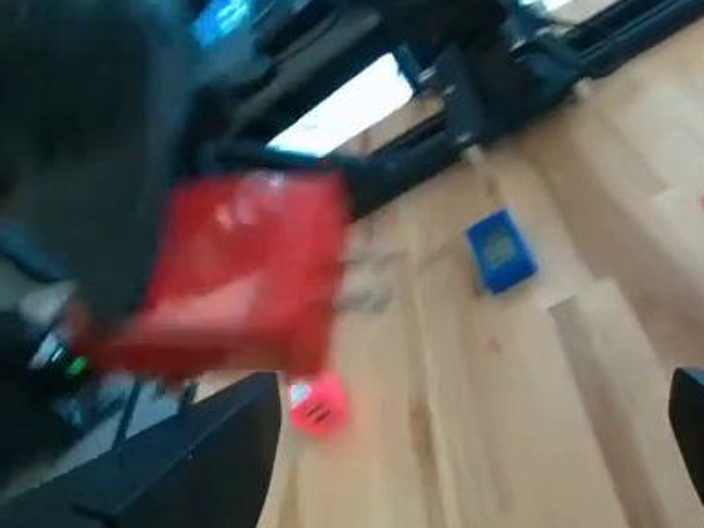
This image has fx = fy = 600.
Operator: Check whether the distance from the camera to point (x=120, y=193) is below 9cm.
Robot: no
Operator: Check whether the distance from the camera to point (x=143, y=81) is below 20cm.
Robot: yes
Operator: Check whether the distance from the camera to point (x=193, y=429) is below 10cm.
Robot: yes
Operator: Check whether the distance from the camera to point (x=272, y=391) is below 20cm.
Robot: yes
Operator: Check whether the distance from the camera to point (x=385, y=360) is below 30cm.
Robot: no
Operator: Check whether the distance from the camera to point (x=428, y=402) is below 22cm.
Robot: no
